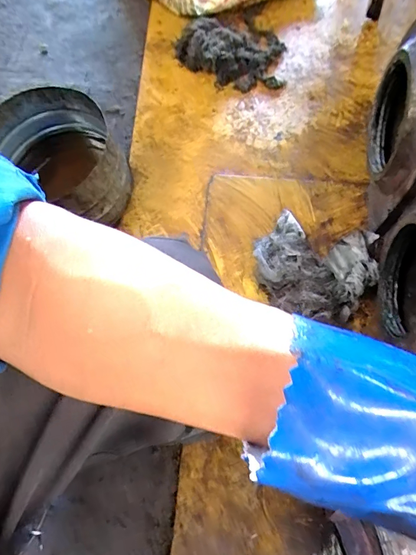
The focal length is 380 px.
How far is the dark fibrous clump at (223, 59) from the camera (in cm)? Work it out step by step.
Edges: (174, 43), (279, 58)
True size ≈ 25.6 cm
Size in pixels = sqrt((279 - 174)^2 + (58 - 43)^2) = 106 px
Depth = focal length * true size / size in pixels = 380 * 25.6 / 106 = 91.8 cm
